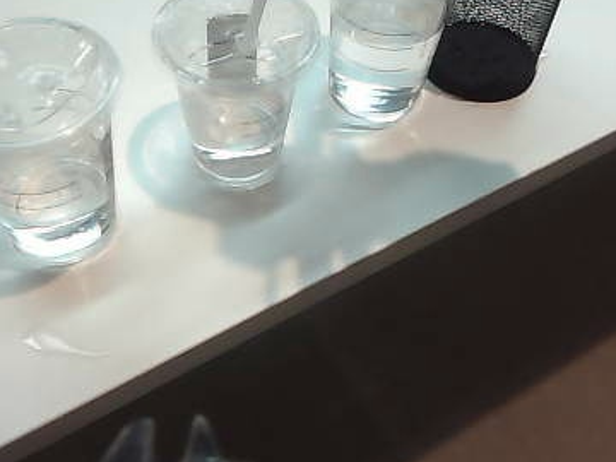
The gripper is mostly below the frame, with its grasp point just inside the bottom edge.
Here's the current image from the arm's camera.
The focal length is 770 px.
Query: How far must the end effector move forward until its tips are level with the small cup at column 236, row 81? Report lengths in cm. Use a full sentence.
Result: The axial distance from the jaws to the small cup at column 236, row 81 is 32.4 cm.
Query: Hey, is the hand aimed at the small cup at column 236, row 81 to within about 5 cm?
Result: nope
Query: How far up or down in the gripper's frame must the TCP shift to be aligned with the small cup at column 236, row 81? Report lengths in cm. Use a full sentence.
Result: The gripper's vertical error to the small cup at column 236, row 81, expressed in its own frame, is 9.8 cm down.
